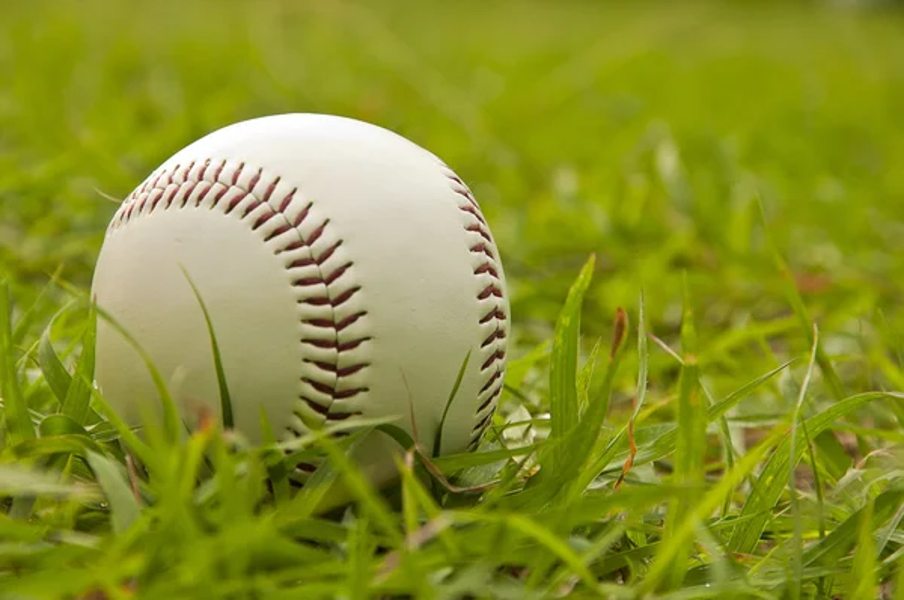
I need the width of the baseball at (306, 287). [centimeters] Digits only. 7.4
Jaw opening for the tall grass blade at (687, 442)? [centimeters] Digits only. 0.5
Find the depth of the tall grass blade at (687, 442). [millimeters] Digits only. 287
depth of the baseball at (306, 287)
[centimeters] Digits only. 30.0
